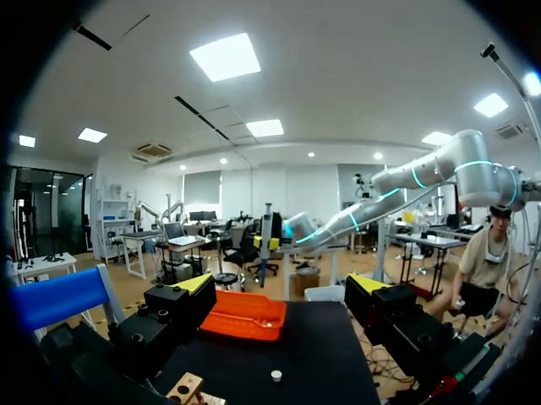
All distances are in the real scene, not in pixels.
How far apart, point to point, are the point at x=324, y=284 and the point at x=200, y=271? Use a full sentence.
Taking depth into account, the point at x=324, y=284 and the point at x=200, y=271 are 1.91 metres apart.

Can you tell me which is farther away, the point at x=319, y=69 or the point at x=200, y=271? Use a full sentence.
Comparing how far the point at x=319, y=69 and the point at x=200, y=271 are from the camera, the farther is the point at x=200, y=271.

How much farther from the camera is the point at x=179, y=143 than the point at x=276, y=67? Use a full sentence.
The range offset of the point at x=179, y=143 beyond the point at x=276, y=67 is 1.78 metres.

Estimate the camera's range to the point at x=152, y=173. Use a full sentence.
The point at x=152, y=173 appears at a camera distance of 4.57 metres.

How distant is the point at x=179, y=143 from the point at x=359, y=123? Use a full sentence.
The distance of the point at x=359, y=123 from the point at x=179, y=143 is about 3.61 metres.

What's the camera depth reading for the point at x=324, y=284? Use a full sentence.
The camera is separated from the point at x=324, y=284 by 2.47 metres.

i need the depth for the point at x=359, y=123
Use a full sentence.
The camera sees the point at x=359, y=123 at a depth of 2.66 metres.

